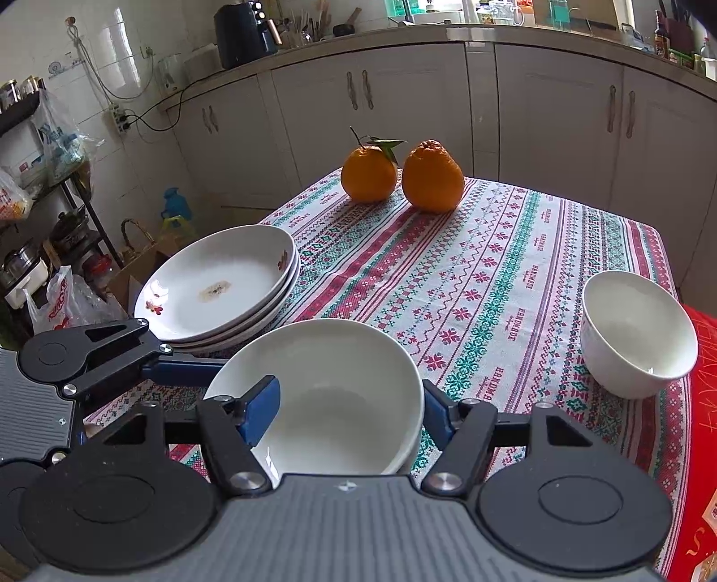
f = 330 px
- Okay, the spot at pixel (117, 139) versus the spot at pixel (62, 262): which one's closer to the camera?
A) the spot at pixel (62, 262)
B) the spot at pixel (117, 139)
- A
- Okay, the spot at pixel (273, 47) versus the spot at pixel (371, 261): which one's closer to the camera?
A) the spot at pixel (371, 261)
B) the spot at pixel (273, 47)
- A
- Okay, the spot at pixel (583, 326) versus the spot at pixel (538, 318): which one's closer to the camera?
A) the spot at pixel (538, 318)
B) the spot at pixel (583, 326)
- B
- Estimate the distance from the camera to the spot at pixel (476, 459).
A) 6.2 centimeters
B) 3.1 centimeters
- A
